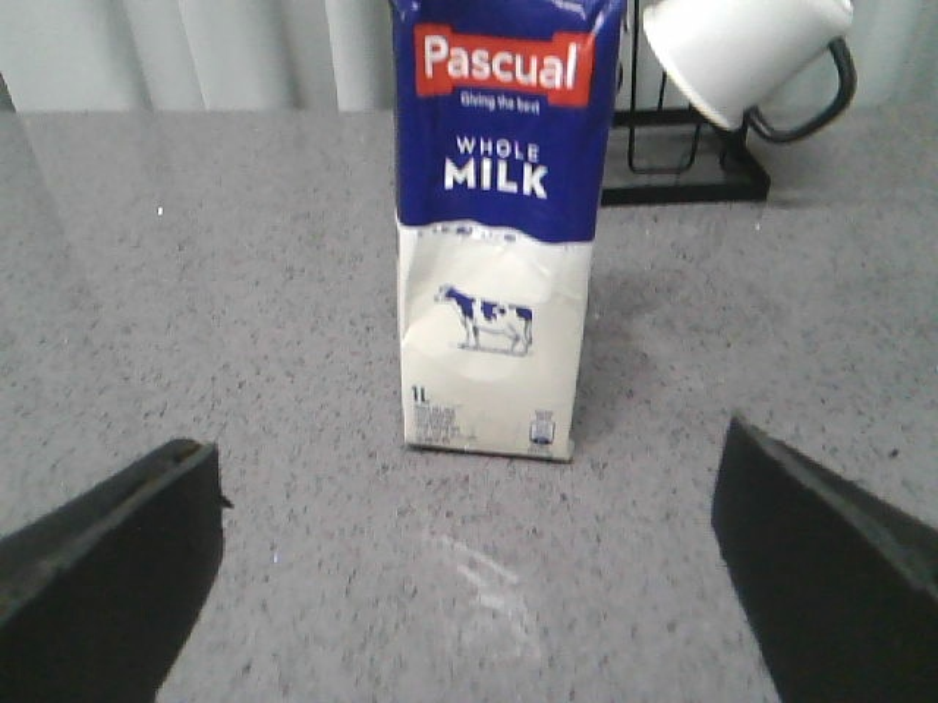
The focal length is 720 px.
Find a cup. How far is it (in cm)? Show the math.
Position in the image: (727, 51)
Edges: (666, 71), (855, 71)
Span in pixels = 855 - 666 = 189 px
Physical span ≈ 10.5 cm
Distance = focal length · physical span / span in pixels = 720 · 10.5 / 189 = 40.0 cm
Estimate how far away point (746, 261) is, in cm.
44.1
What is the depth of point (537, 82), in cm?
22.0
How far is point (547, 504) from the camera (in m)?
0.299
